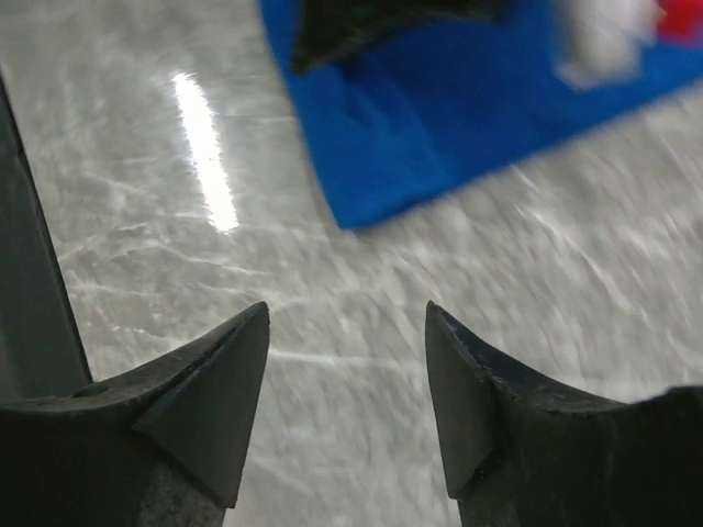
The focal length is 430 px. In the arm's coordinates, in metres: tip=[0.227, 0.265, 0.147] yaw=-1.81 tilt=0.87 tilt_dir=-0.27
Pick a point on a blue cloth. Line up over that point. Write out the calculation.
Blue cloth: at (450, 101)
Going straight down, the gripper lands at: (348, 288)
Gap right in the image ~ 0.066 m
Gap up in the image ~ 0.121 m
Image right, in the arm's axes = (cos(yaw), sin(yaw)) = (cos(-1.81), sin(-1.81)) = (-0.237, -0.972)
Image up, in the arm's axes = (-sin(yaw), cos(yaw)) = (0.972, -0.237)
Move = gap right * image right + gap up * image up = 0.066 * (-0.237, -0.972) + 0.121 * (0.972, -0.237) = (0.102, -0.093) m
Goal = tip + move = (0.227, 0.265) + (0.102, -0.093) = (0.329, 0.172) m
Length of the move = sqrt(0.102**2 + (-0.093)**2) = 0.138 m
Lined up before moving (within 0.02 m)? 0.138 >= 0.02, so no
